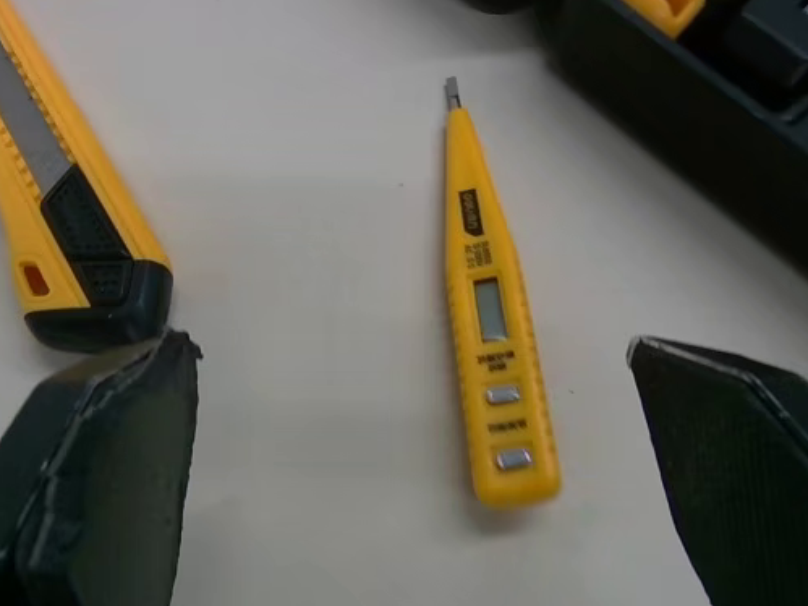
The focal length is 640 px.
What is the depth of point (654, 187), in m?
0.171
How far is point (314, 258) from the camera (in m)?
0.167
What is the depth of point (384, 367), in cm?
15.5
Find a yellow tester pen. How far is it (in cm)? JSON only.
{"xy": [515, 469], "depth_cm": 13.8}
